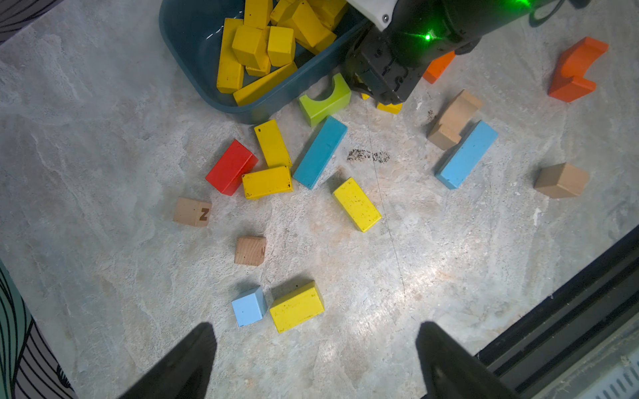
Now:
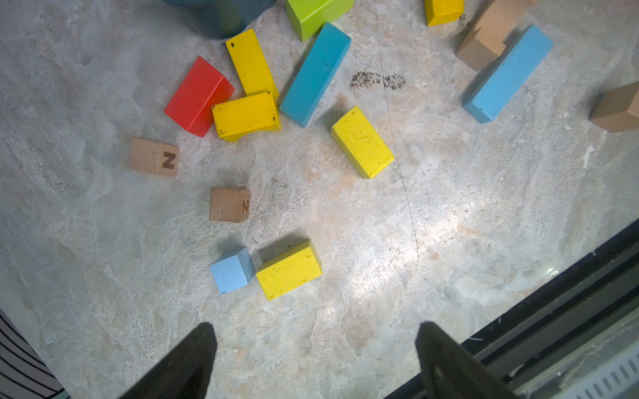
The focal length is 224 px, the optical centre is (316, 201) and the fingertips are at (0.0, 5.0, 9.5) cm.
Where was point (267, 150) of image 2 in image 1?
[281, 206]
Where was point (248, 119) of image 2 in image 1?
[269, 185]
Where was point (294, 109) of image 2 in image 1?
[304, 177]
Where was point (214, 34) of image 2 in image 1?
[245, 121]
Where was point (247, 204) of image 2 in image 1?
[263, 250]
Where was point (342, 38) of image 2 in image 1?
[341, 127]
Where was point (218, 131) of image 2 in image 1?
[246, 194]
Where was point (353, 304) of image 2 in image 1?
[350, 338]
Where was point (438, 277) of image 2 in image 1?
[422, 315]
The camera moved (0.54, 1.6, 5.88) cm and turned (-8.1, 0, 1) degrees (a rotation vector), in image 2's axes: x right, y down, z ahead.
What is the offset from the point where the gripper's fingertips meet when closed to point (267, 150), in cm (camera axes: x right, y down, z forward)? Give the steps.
Same point in image 1: (281, 206)
Lens distortion: small, but non-square pixels can throw off triangulation
Depth ≈ 23.5 cm
Right of the camera ≈ -5.1 cm
Down from the camera ≈ -5.0 cm
From the fingertips = (right, down, depth) - fingertips = (-5.1, -5.0, 23.5) - (0.0, 5.0, 9.5) = (-5.1, -10.0, 14.0) cm
Is that point where the fingertips would close? no
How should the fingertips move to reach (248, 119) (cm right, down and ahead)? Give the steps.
Same point in image 1: (269, 185)
Lens distortion: small, but non-square pixels can throw off triangulation
Depth ≈ 20.5 cm
Right of the camera ≈ -6.2 cm
Down from the camera ≈ -7.0 cm
From the fingertips = (right, down, depth) - fingertips = (-6.2, -7.0, 20.5) - (0.0, 5.0, 9.5) = (-6.2, -12.0, 11.0) cm
Is that point where the fingertips would close? no
